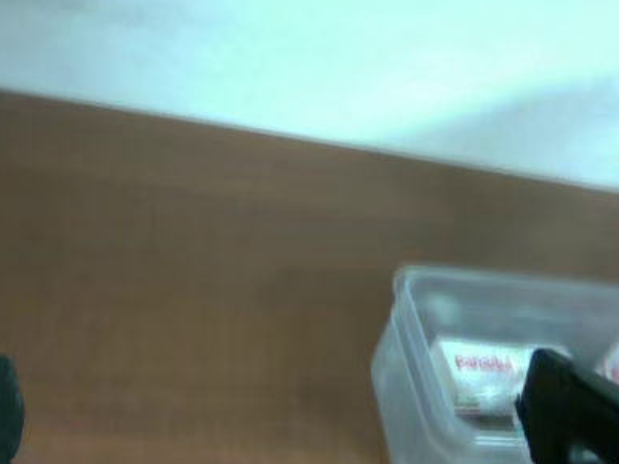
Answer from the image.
the container seen at (458, 304) left or right of hand: right
distance camera to the container seen at (458, 304) (cm): 40.5
